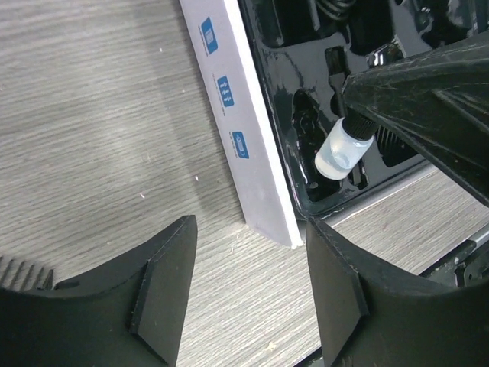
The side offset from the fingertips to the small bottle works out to 4.9 cm to the right.
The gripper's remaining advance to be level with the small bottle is 3.8 cm.
